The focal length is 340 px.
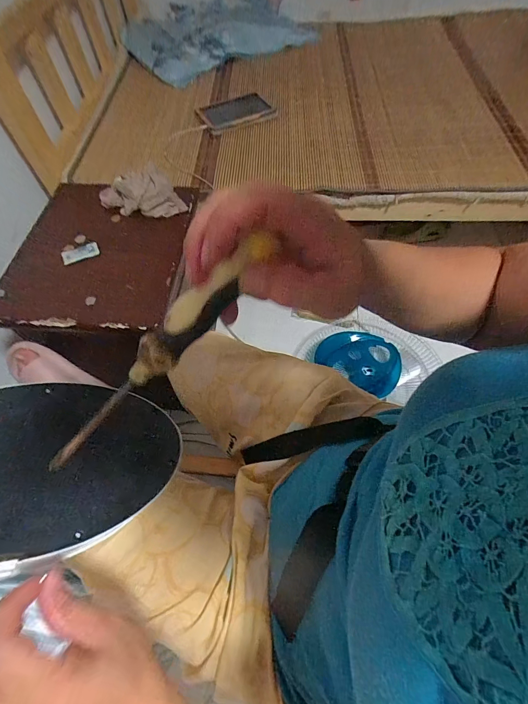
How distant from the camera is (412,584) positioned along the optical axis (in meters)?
0.171

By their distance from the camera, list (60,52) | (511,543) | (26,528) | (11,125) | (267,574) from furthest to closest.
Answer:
(60,52) → (11,125) → (267,574) → (26,528) → (511,543)

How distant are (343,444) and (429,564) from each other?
0.182 m

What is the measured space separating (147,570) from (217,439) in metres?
0.263

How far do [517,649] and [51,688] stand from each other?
0.743 feet

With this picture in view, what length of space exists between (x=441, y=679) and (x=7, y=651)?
0.220m

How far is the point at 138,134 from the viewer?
3.588 feet

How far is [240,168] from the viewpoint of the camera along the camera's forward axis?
1.145m

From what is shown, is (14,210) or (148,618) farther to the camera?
(14,210)

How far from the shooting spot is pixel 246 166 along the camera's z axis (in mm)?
1131

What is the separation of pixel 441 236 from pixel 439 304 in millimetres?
1097

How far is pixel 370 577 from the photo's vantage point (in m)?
0.192

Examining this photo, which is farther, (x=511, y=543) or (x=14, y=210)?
(x=14, y=210)

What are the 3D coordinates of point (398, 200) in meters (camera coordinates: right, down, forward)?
(0.358, -0.402, 0.894)

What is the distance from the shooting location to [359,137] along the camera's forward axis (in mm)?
996

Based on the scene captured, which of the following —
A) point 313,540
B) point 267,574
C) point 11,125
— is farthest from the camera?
point 11,125

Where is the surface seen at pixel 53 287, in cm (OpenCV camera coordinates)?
(-39.6, -12.0, 63.7)

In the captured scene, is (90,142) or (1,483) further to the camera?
(90,142)

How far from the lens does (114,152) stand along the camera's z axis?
1124mm

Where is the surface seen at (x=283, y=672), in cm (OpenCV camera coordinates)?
(1.7, 27.7, 29.0)

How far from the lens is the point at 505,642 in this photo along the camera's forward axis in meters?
0.137

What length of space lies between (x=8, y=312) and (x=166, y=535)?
525 mm

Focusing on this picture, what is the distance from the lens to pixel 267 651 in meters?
0.298
